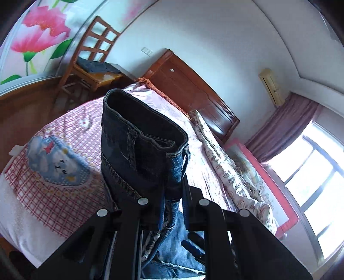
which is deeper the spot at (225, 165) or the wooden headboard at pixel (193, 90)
Seen from the camera, of the spot at (225, 165) and the wooden headboard at pixel (193, 90) the further one is the wooden headboard at pixel (193, 90).
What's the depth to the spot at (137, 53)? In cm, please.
From the lens, the spot at (137, 53) is about 145.6 cm away.
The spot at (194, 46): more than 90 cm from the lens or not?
yes
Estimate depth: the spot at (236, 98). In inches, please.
In this image, the depth of the spot at (236, 98) is roughly 74.7 in.
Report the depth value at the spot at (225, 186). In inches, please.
The spot at (225, 186) sits 33.6 in from the camera.
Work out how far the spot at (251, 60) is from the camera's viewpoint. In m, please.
The distance between the lens and the spot at (251, 60) is 1.575 m.
